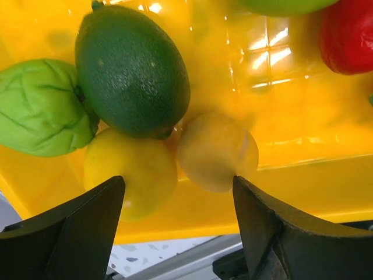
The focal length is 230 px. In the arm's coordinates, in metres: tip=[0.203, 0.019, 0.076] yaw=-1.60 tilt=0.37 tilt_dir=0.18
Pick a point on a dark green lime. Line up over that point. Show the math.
Dark green lime: at (133, 70)
Going straight down, the gripper lands at: (180, 163)
Gap right in the picture ~ -0.024 m
Gap up in the picture ~ 0.068 m
Picture right, in the arm's axes = (cos(yaw), sin(yaw)) = (cos(-1.60), sin(-1.60)) = (-0.029, -1.000)
Picture up, in the arm's axes = (-sin(yaw), cos(yaw)) = (1.000, -0.029)
Move = gap right * picture right + gap up * picture up = -0.024 * (-0.029, -1.000) + 0.068 * (1.000, -0.029) = (0.069, 0.022) m
Goal = tip + move = (0.203, 0.019) + (0.069, 0.022) = (0.272, 0.041) m
Distance to move = sqrt(0.069**2 + 0.022**2) = 0.072 m
Lined up to begin with (within 0.02 m)? 0.072 >= 0.02, so no
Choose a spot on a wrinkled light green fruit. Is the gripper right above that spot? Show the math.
Wrinkled light green fruit: at (38, 108)
Going straight down, the gripper lands at: (180, 163)
Gap right in the picture ~ -0.083 m
Gap up in the picture ~ 0.046 m
Picture right, in the arm's axes = (cos(yaw), sin(yaw)) = (cos(-1.60), sin(-1.60)) = (-0.029, -1.000)
Picture up, in the arm's axes = (-sin(yaw), cos(yaw)) = (1.000, -0.029)
Move = gap right * picture right + gap up * picture up = -0.083 * (-0.029, -1.000) + 0.046 * (1.000, -0.029) = (0.048, 0.082) m
Goal = tip + move = (0.203, 0.019) + (0.048, 0.082) = (0.251, 0.101) m
Distance to move = sqrt(0.048**2 + 0.082**2) = 0.095 m
Lined up (within 0.02 m)? 0.095 >= 0.02, so no
